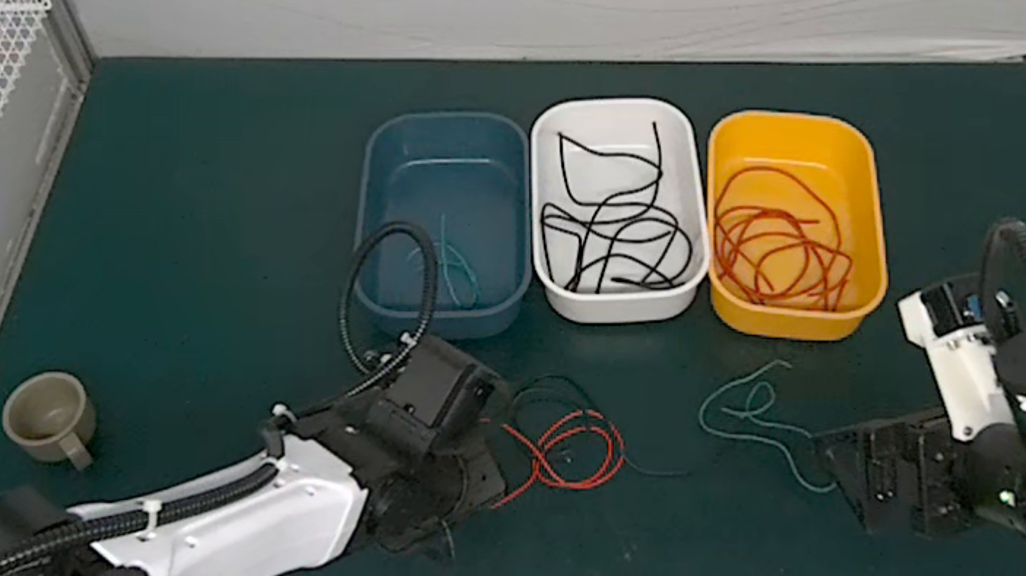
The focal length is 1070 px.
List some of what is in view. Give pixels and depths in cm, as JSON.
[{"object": "green cable", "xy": [768, 445], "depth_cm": 93.2}, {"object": "red cable in yellow bin", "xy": [779, 243], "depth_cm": 107.0}, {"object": "black cable in white bin", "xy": [611, 230], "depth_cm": 106.9}, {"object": "beige mug", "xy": [48, 415], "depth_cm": 93.4}, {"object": "white plastic bin", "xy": [618, 234], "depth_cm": 106.9}, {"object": "yellow plastic bin", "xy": [797, 202], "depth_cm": 111.3}]
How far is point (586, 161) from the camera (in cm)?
114.7
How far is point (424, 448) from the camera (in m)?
0.70
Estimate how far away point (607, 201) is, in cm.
106.9
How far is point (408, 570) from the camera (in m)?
0.87
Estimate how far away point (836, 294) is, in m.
1.02
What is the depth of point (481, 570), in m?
0.87
